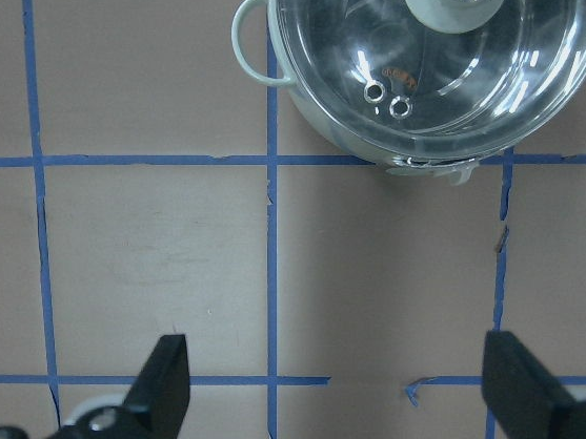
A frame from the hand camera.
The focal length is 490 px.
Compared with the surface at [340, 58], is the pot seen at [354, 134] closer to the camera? yep
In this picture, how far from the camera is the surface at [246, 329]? 0.521 m
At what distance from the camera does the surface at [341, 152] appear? 0.497 m
